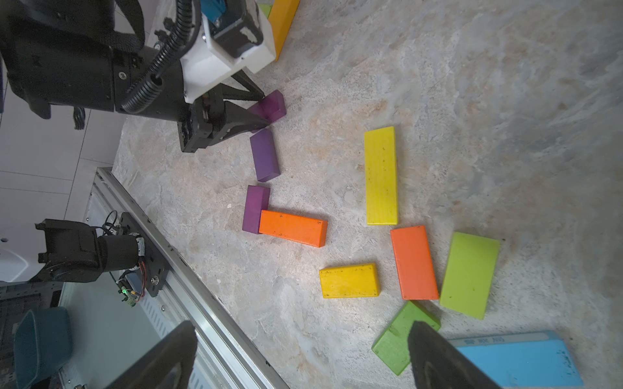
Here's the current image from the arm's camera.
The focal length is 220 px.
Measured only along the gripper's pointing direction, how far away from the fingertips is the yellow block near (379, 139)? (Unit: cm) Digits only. 16.3
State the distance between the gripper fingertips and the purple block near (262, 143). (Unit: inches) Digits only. 9.7
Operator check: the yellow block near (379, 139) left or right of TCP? right
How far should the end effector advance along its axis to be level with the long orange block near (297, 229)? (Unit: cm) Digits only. 16.1
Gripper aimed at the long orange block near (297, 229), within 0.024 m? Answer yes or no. no
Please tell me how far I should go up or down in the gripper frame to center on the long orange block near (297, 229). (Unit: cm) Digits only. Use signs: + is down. 5.2
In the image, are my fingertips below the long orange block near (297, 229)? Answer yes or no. yes
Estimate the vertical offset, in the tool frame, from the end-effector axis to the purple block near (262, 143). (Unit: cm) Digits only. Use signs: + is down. -2.6
